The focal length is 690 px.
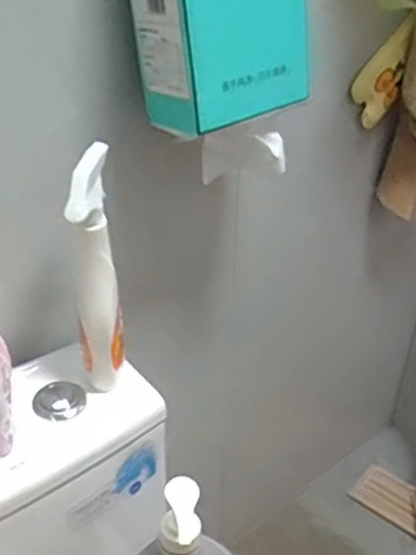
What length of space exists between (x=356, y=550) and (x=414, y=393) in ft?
1.29

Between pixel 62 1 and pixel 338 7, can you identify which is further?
pixel 338 7

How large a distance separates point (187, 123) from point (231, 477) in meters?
0.99

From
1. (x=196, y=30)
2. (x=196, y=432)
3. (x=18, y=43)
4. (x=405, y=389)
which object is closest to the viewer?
(x=196, y=30)

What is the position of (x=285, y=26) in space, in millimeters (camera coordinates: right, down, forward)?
(81, -259, 728)

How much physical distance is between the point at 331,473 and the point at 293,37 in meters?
1.31

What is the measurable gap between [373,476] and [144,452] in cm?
100.3

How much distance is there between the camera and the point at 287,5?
723 mm

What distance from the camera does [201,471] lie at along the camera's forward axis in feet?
4.83

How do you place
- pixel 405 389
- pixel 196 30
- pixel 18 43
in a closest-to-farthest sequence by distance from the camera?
pixel 196 30 < pixel 18 43 < pixel 405 389

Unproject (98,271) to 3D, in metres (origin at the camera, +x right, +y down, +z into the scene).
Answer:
(-0.112, -0.005, 0.713)

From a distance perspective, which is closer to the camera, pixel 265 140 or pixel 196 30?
pixel 196 30

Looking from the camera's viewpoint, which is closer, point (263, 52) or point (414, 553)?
point (263, 52)

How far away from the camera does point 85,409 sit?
78.5cm

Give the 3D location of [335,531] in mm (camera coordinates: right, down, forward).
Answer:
(285, 569, 1506)

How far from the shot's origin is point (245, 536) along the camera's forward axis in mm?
1482

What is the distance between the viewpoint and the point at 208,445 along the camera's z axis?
1469 mm

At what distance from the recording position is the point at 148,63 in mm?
720

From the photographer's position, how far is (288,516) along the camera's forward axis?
151.9cm

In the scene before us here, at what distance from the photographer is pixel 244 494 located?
1.51 m

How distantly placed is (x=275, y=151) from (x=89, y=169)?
232mm

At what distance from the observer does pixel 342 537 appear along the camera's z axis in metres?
1.50

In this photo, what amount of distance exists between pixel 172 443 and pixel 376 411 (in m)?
0.54
